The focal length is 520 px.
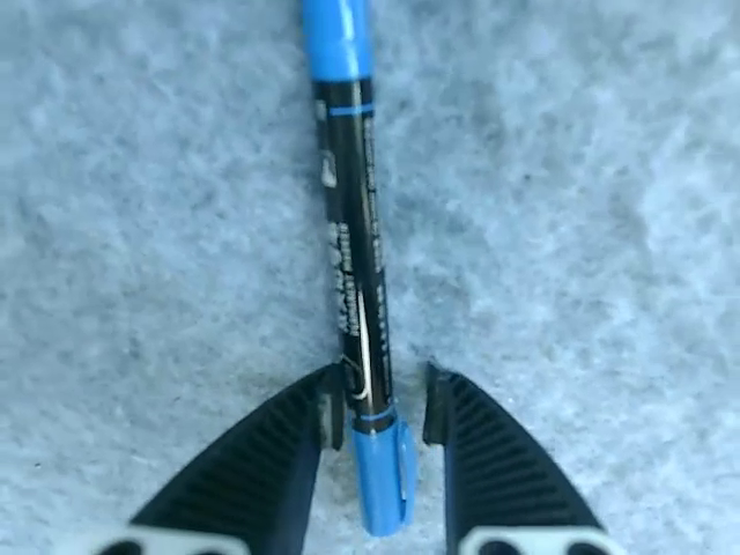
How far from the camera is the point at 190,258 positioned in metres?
0.110

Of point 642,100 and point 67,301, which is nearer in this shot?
point 642,100

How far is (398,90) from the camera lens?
3.56 inches

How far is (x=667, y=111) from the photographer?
0.091m

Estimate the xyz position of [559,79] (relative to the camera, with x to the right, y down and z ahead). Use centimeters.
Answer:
(3.0, -3.4, 8.9)

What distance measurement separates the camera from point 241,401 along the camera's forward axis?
13.1 cm

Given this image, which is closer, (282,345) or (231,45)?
(231,45)

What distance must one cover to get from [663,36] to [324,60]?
55 mm

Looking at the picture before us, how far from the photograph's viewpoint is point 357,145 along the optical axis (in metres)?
0.087

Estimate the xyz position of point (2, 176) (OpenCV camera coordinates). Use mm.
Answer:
(-75, -20, 103)

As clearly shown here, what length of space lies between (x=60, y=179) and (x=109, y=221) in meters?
0.011

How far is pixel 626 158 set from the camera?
96 millimetres

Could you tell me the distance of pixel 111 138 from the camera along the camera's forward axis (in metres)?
0.098

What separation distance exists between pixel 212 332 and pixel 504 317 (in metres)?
0.066

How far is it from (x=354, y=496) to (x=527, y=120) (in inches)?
4.39

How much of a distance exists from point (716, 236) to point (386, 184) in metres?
0.066

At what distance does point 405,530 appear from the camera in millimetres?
155

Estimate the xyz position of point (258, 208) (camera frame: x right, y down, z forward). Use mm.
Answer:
(-25, -14, 103)

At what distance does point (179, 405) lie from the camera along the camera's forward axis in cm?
13.3

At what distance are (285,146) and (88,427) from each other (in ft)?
0.317
